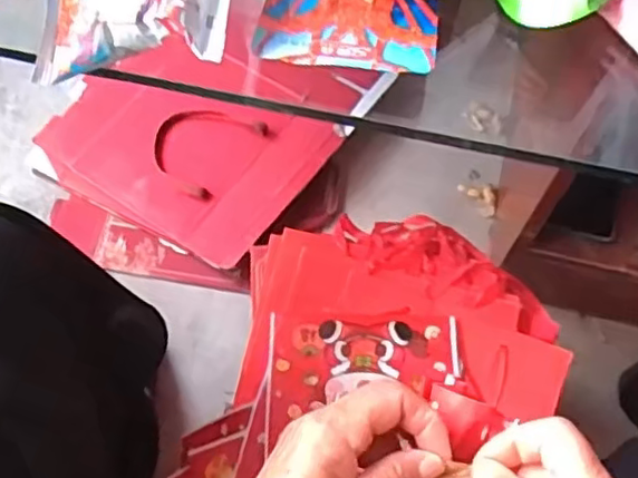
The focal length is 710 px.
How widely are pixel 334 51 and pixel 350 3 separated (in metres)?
0.038

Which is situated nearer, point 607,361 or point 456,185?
point 607,361

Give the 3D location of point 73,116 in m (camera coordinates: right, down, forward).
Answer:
(-0.324, -0.161, 0.919)

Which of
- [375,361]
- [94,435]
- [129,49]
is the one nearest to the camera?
[129,49]

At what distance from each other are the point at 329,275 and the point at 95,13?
30.3cm

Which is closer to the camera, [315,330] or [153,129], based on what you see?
[315,330]

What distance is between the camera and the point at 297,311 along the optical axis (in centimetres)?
58.2

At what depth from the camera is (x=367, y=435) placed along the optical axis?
0.332m

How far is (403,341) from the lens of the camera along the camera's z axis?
574mm

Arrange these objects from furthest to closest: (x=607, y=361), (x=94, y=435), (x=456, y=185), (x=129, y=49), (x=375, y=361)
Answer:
(x=456, y=185), (x=607, y=361), (x=375, y=361), (x=94, y=435), (x=129, y=49)

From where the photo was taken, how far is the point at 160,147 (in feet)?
2.909

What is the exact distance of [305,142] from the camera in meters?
0.894

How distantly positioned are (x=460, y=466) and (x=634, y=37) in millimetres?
254

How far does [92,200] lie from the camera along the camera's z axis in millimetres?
873

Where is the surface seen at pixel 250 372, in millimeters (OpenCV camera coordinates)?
(-56, 109, 572)

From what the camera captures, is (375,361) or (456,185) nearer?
(375,361)

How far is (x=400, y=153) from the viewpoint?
0.950 m

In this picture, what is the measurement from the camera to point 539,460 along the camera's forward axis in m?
0.347

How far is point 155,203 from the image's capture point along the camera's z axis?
859 mm

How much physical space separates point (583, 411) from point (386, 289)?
338 millimetres

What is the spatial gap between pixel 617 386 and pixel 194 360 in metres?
0.478

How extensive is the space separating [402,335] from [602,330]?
1.301 feet

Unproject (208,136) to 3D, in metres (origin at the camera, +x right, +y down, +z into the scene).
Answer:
(-0.141, -0.129, 0.894)
